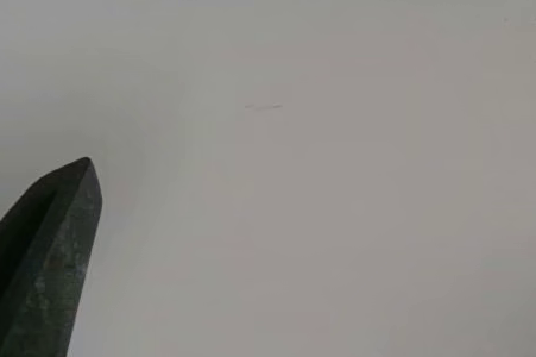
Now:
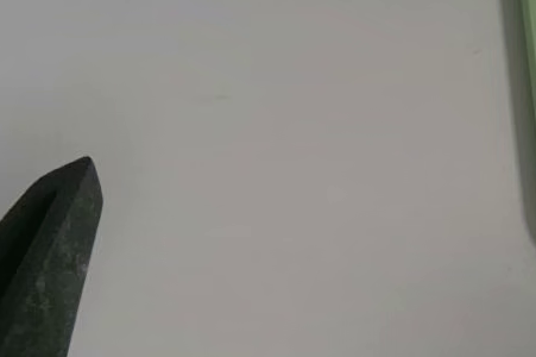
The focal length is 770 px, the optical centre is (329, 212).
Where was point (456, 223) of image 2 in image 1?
[512, 242]
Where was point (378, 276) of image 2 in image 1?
[428, 296]
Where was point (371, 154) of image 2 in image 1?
[425, 167]
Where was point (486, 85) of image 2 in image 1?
out of view
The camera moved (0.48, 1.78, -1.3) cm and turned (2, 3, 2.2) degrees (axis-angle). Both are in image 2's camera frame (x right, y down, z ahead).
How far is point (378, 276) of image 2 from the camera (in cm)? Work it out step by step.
In image 1: (428, 296)
Lens distortion: small
Without the rotation = (428, 296) rotated by (-2, -3, -2.2) degrees = (391, 320)
Disparity in y = 320 − 276 = 44 px
Pixels from centre = 320 − 212 = 108 px
Depth = (focal length × move down − pixels from centre × move ahead) / disparity = (770 × 1.78 − 108 × (-1.3)) / 44 = (1370.6 − (-140.4)) / 44 = 1511 / 44 = 34.3 cm
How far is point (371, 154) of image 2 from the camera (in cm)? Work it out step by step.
In image 1: (425, 167)
Lens distortion: small
Without the rotation = (425, 167) rotated by (-2, -3, -2.2) degrees = (383, 191)
Disparity in y = 191 − 154 = 37 px
Pixels from centre = 191 − 212 = -21 px
Depth = (focal length × move down − pixels from centre × move ahead) / disparity = (770 × 1.78 − (-21) × (-1.3)) / 37 = (1370.6 − 27.3) / 37 = 1343.3 / 37 = 36.3 cm
